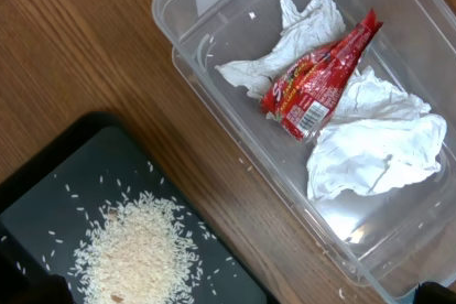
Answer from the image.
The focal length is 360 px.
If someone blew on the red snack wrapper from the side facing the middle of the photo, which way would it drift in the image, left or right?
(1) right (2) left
(1) right

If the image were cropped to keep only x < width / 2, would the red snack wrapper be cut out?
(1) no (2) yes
(2) yes

